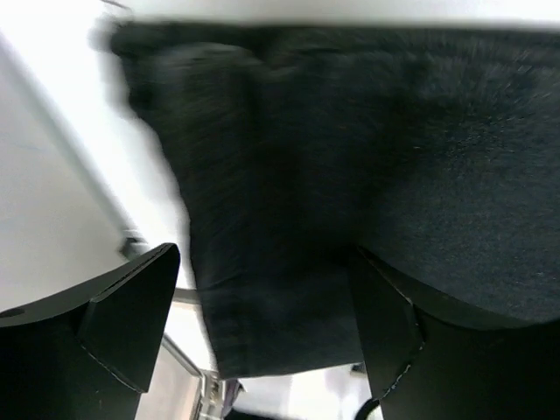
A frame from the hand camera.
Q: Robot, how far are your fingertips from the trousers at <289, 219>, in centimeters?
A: 2.4 centimeters
